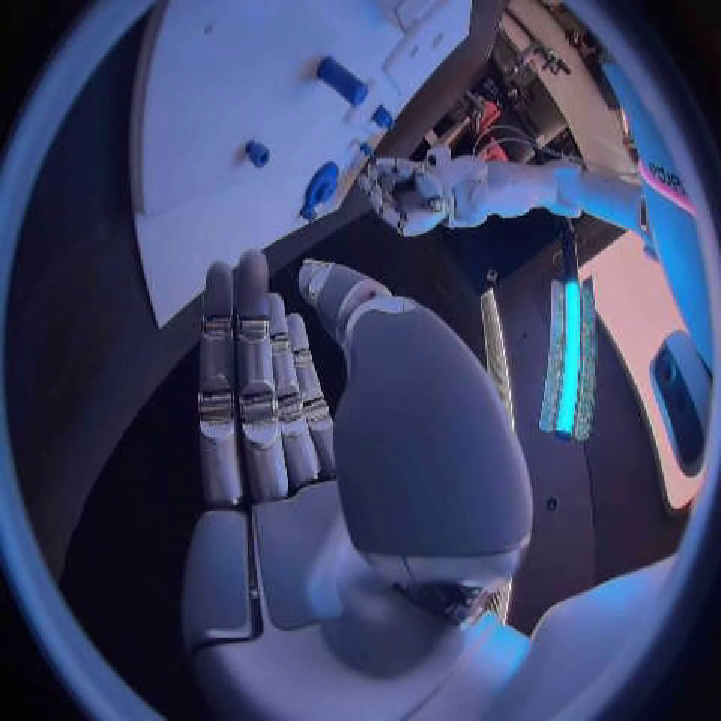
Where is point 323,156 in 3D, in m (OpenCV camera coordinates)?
(-0.040, -0.207, 0.207)

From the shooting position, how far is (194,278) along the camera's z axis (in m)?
0.166

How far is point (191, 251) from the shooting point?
0.134 meters

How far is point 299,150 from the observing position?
0.534 ft

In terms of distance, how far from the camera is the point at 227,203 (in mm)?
138

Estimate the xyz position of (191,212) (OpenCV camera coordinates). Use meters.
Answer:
(-0.123, -0.089, 0.106)

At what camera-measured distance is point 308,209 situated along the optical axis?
0.265m

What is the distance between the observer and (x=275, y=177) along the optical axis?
6.62 inches

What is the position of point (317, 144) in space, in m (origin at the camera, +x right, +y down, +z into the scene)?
(-0.042, -0.196, 0.178)

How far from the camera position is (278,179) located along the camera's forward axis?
0.571 feet

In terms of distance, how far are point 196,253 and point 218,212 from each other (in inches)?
1.48

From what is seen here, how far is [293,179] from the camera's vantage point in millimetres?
197

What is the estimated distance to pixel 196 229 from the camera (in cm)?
12.2
